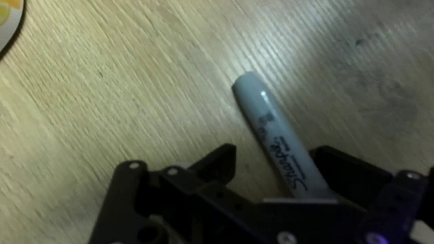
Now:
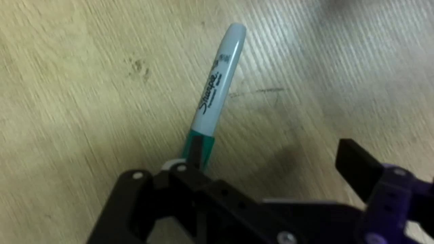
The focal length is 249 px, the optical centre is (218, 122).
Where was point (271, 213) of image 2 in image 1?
on the gripper
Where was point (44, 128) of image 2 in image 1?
out of view
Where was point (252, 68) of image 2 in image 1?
hidden
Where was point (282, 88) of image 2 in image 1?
hidden
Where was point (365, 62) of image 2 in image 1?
out of view
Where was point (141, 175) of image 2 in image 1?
on the gripper
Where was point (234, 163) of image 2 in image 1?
out of view
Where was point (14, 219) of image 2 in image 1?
out of view
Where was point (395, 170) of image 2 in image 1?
on the gripper
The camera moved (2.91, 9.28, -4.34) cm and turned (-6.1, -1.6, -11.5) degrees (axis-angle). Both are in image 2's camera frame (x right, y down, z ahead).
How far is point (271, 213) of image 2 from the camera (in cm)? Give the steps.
Same point in image 1: it moves with the camera, so can't triangulate
Depth ≈ 8.0 cm
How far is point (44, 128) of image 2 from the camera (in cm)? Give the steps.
Same point in image 1: out of view, so can't triangulate
Depth ≈ 20.6 cm
